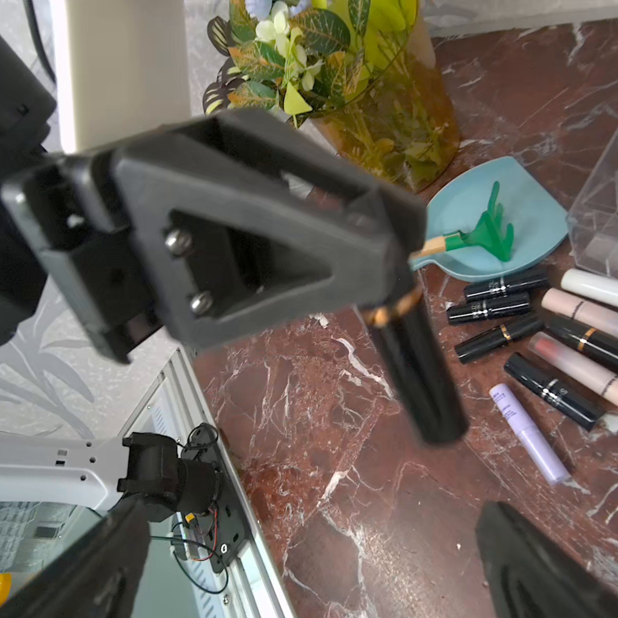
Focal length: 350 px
Q1. Which side edge of the frame is the green toy rake seen at 488,232 farthest from: left or right?
A1. left

Q2. Pushed sideways the long way to the frame's border, which border does the teal dish seen at 535,215 hit, left or right?
A2. left

